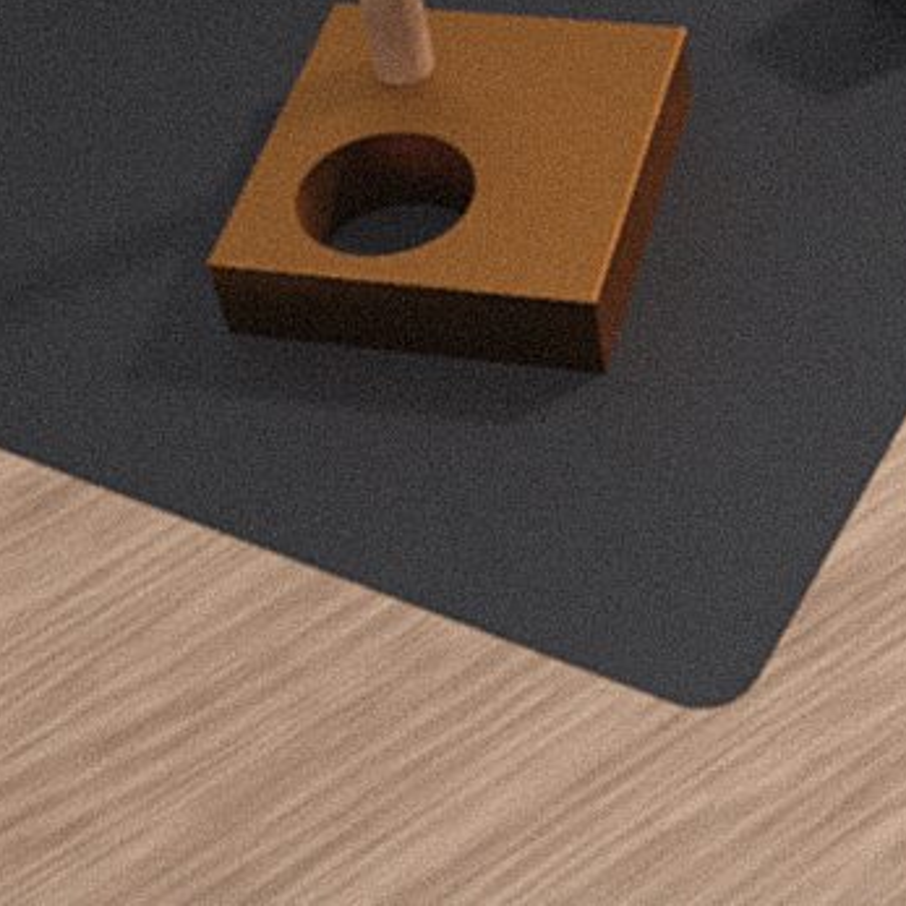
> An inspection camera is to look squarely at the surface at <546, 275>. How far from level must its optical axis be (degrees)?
90 deg.
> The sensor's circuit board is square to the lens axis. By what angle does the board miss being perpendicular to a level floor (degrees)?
48 deg.
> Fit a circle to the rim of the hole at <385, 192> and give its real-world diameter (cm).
4 cm.
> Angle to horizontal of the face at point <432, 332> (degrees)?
90 deg.
